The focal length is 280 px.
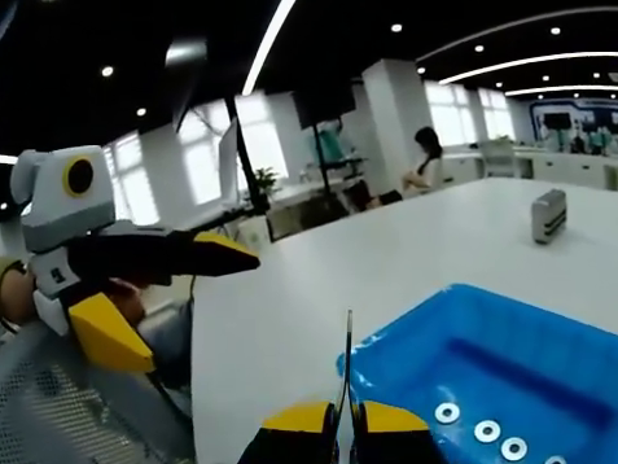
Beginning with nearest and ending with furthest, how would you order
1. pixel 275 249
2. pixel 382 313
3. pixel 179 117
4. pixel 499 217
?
pixel 382 313
pixel 499 217
pixel 275 249
pixel 179 117

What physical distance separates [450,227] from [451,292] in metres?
0.345

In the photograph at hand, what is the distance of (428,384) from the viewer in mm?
157

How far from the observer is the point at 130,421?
0.138 meters

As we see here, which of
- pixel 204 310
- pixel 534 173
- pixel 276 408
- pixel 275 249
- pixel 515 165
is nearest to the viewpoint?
pixel 276 408

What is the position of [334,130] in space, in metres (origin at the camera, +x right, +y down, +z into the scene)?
(0.172, -0.750, 1.906)

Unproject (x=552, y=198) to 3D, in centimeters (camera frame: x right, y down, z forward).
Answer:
(36.8, -6.8, 29.6)

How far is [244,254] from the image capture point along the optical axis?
18.2 cm

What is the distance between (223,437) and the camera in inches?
6.21

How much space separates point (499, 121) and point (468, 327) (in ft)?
22.783

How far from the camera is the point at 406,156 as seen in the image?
12.123ft

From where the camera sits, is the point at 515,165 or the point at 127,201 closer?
the point at 515,165

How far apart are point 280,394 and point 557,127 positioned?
5.819 meters

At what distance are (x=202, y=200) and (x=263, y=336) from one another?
404.2 centimetres

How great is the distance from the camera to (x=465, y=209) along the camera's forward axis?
57.6cm

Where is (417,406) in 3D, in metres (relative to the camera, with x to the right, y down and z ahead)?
(0.069, 0.113, 0.142)

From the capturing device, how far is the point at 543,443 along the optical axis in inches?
2.86

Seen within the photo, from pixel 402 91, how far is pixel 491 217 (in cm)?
384.0

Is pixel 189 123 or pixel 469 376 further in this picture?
pixel 189 123

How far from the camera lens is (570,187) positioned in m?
0.571

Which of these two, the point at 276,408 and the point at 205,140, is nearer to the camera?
the point at 276,408

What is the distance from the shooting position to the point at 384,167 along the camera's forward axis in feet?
15.183

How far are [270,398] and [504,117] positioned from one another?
726.3 centimetres
